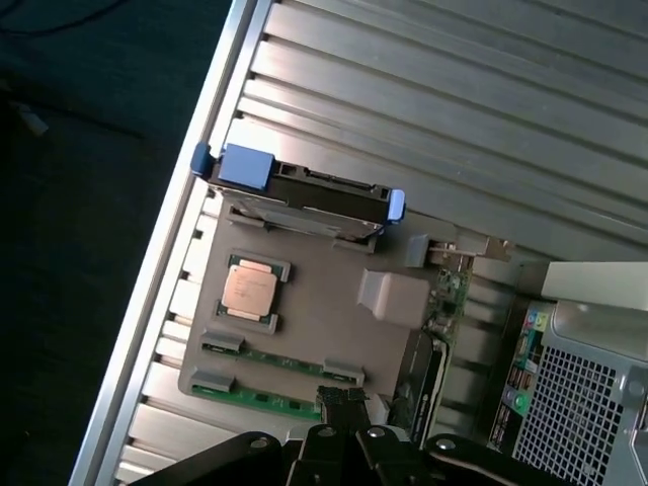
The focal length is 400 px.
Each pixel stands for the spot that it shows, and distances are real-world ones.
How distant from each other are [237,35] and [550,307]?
37.5cm

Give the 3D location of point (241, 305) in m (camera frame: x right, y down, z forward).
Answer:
(-0.071, 0.050, 0.349)

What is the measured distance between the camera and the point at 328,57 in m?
0.39

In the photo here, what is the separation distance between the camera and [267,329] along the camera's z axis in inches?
13.86

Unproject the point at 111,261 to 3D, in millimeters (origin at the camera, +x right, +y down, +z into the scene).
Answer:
(-642, 42, 1204)

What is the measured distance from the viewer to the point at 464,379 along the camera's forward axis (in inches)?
14.78

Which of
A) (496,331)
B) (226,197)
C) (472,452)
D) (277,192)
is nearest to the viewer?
(472,452)

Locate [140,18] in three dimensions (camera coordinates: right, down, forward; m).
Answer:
(-0.583, -0.731, 1.257)

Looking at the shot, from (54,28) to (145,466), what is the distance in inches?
56.73

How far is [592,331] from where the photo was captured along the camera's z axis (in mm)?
275

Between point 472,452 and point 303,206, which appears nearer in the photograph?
point 472,452

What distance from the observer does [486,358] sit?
14.83 inches

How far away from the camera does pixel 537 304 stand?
348mm

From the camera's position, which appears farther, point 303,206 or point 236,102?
point 236,102

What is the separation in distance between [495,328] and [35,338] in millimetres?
1328

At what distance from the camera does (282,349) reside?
0.36m

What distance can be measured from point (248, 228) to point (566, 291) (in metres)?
0.26

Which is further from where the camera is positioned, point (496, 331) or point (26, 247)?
point (26, 247)

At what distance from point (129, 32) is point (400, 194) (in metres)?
1.40

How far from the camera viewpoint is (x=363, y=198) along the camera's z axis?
8.67 inches

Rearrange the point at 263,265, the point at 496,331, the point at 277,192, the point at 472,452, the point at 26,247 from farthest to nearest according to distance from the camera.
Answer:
1. the point at 26,247
2. the point at 496,331
3. the point at 263,265
4. the point at 277,192
5. the point at 472,452

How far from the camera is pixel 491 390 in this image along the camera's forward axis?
361 millimetres

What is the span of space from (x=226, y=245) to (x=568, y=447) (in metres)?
0.30
